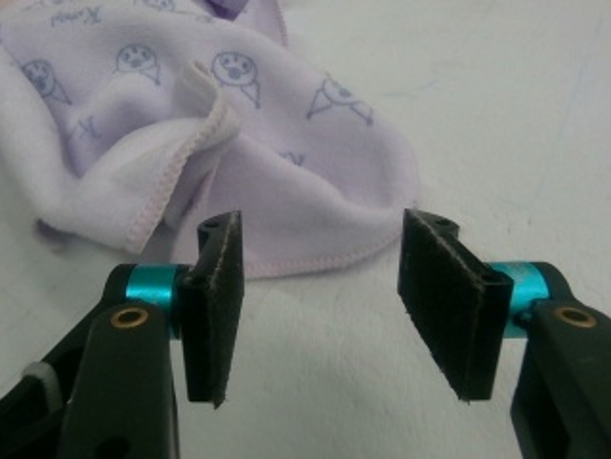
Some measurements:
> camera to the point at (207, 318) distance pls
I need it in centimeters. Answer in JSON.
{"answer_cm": 7.2}
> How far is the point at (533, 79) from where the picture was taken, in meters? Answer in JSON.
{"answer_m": 0.251}
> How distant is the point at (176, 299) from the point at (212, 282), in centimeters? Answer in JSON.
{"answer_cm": 0.8}
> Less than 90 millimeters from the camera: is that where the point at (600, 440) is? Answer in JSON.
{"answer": true}
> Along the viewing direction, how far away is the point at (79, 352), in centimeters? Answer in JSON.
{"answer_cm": 6.6}
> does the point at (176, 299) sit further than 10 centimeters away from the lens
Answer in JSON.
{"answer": false}
